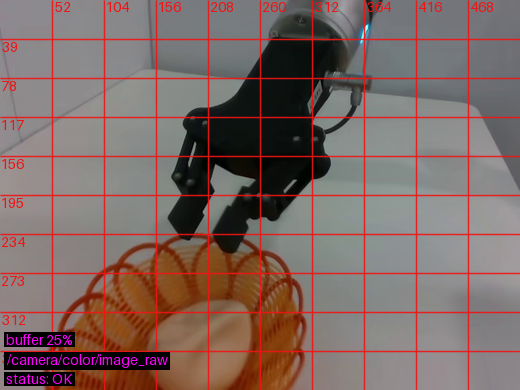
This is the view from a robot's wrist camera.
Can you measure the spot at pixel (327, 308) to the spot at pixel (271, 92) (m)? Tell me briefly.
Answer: Straight line: 0.19 m.
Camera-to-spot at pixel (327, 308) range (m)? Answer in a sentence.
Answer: That's 0.40 m.
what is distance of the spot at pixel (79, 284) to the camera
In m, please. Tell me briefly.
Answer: Maybe 0.40 m.
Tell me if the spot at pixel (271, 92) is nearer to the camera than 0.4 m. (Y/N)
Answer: Y
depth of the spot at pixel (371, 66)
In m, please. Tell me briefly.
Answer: Estimated at 0.87 m.
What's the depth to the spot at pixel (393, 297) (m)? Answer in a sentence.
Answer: It's roughly 0.42 m from the lens.
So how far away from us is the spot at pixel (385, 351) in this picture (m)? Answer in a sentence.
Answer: Its depth is about 0.37 m.
